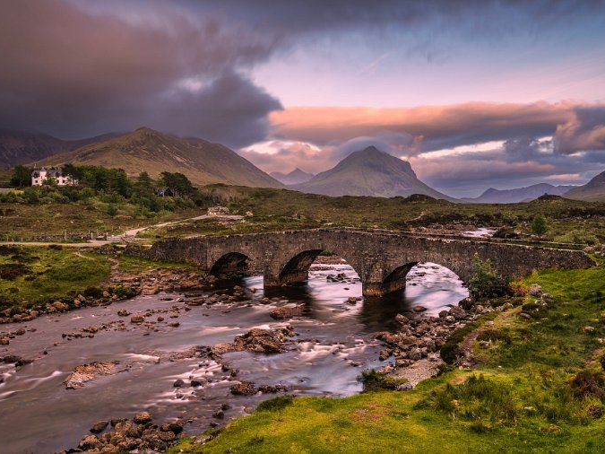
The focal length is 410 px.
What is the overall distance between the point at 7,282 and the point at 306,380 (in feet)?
134

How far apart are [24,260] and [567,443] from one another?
61.8 m

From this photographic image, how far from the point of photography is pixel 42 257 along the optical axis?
58.0m

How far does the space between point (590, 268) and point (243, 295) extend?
35.6 m

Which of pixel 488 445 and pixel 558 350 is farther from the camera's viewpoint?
pixel 558 350

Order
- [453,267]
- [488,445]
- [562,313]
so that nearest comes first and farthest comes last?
1. [488,445]
2. [562,313]
3. [453,267]

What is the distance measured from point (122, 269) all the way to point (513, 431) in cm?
5487

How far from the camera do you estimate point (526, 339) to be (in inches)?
914

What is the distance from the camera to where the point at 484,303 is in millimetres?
33224

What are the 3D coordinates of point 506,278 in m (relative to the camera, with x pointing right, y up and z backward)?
(17.85, -4.52, -35.81)

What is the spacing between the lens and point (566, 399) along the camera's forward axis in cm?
1594

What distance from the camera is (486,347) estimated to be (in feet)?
76.1

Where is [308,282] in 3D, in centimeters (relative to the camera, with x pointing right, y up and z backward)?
(90, -772, -5765)

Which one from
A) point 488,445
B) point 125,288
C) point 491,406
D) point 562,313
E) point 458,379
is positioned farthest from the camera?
point 125,288

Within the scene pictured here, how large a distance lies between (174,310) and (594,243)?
4764cm

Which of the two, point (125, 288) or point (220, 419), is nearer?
point (220, 419)

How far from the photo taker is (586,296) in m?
27.3

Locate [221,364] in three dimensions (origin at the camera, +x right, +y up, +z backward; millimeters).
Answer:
(-5482, -9383, -28218)

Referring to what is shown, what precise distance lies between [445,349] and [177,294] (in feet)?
119

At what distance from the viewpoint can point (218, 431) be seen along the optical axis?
1803 centimetres

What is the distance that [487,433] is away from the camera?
14676mm

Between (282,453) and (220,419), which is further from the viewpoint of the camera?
(220,419)

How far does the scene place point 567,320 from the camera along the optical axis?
25108 mm
